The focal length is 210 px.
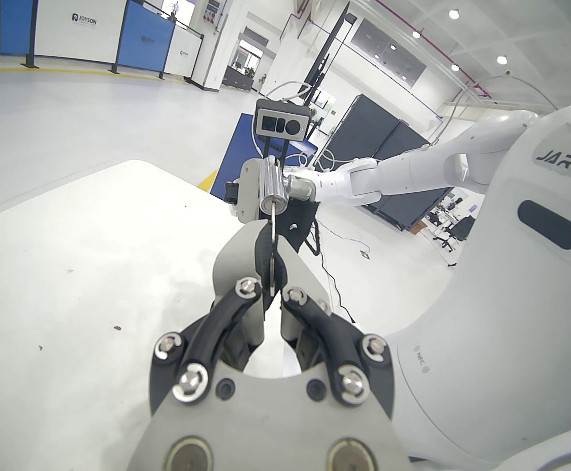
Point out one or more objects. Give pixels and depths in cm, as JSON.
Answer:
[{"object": "lock", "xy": [272, 187], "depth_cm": 14.4}]

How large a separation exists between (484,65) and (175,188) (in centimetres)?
697.6

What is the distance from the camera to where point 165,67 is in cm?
404.0

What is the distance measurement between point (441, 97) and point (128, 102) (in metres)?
7.170

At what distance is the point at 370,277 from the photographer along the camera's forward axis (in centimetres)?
236.2

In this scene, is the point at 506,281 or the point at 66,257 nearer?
the point at 506,281

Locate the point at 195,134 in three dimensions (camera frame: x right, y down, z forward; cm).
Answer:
(-108.6, -146.4, 294.0)

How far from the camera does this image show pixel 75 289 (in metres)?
0.328

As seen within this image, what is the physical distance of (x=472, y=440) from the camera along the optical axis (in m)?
0.224

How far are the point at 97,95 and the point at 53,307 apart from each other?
321.8 cm

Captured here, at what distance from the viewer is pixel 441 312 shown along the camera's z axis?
0.294 m

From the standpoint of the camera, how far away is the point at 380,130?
3.330 m

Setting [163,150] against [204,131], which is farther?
[204,131]

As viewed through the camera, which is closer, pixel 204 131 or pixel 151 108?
pixel 151 108

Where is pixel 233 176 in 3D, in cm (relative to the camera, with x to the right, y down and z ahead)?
(-22.3, -35.6, 120.7)

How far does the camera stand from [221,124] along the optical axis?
12.846ft

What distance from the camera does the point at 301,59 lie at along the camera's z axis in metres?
5.480

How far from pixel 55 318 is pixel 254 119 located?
0.391 meters
